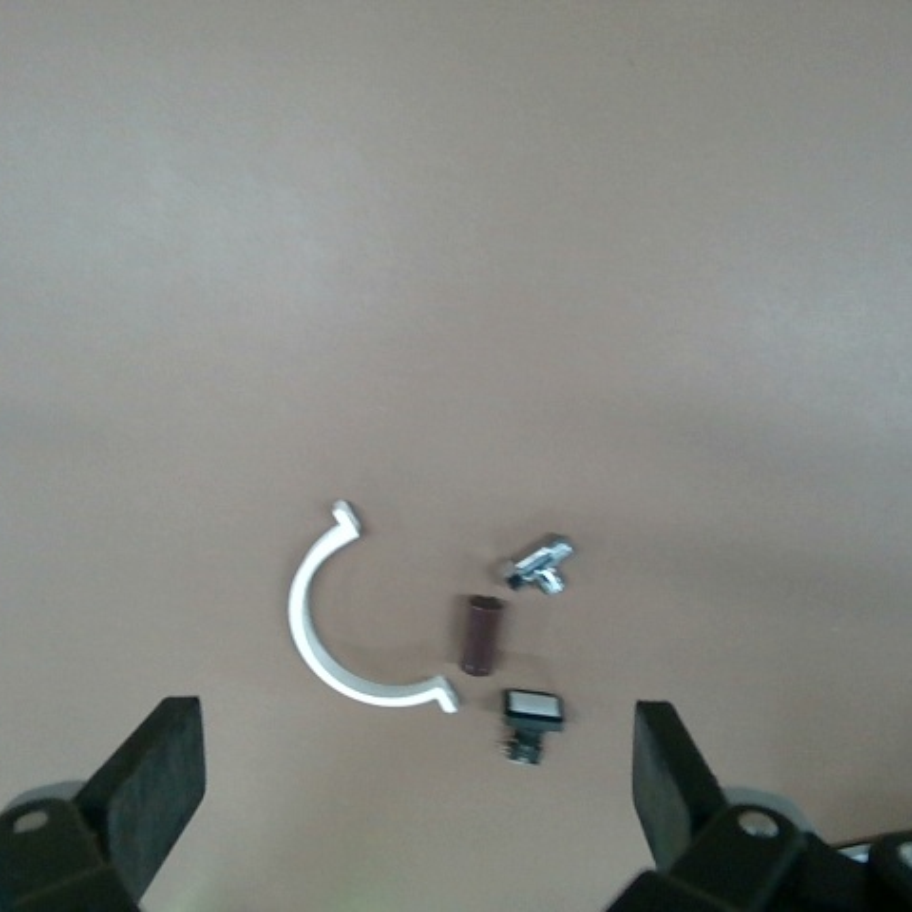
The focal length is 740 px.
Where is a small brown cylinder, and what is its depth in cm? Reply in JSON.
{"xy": [477, 635], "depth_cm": 60.5}
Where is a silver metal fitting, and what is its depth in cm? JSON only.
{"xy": [538, 565], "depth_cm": 60.0}
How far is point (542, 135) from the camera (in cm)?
55.1
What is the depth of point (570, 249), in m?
0.567
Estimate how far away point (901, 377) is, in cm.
58.5
